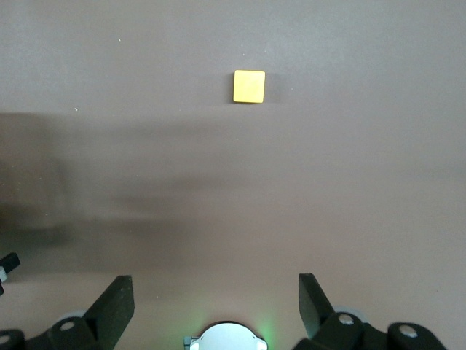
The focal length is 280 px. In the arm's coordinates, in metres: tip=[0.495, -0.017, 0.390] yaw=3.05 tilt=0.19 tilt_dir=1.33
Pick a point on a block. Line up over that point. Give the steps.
Block: pixel (249, 86)
Where the gripper would land: (232, 145)
Error right in the image ≈ 0.029 m
Error up in the image ≈ 0.107 m
Image right, in the arm's axes = (cos(yaw), sin(yaw)) = (cos(3.05), sin(3.05)) = (-0.996, 0.091)
Image up, in the arm's axes = (-sin(yaw), cos(yaw)) = (-0.091, -0.996)
Move = error right * image right + error up * image up = 0.029 * (-0.996, 0.091) + 0.107 * (-0.091, -0.996) = (-0.039, -0.104) m
New position = tip + move = (0.495, -0.017) + (-0.039, -0.104) = (0.456, -0.121) m
Distance to move = sqrt((-0.039)^2 + (-0.104)^2) = 0.111 m
Lined up before the move (within 0.02 m)? 0.111 >= 0.02, so no
